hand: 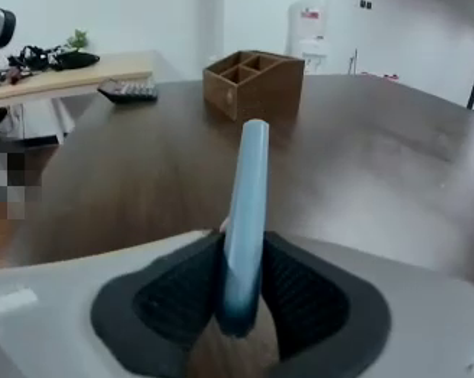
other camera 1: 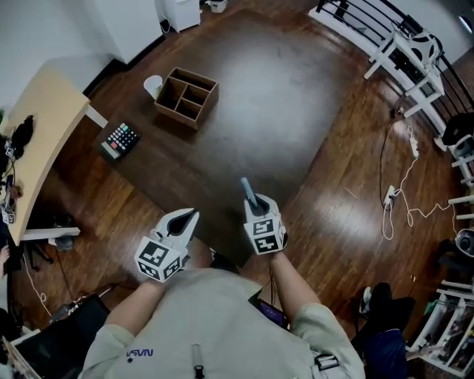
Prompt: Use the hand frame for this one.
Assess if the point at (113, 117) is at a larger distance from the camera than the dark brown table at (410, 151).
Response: Yes

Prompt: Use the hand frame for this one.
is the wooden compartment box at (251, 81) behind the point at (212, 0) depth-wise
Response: No

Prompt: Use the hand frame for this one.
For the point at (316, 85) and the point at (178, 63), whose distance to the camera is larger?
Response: Looks like the point at (178, 63).

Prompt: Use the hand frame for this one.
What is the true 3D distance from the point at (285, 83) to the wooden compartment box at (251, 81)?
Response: I get 3.2 inches.

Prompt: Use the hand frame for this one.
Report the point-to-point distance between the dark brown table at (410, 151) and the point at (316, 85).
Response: 16.7 inches

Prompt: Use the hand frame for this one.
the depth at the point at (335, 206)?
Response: 8.9 inches, roughly.

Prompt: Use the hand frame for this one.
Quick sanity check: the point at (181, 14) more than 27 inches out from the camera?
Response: Yes

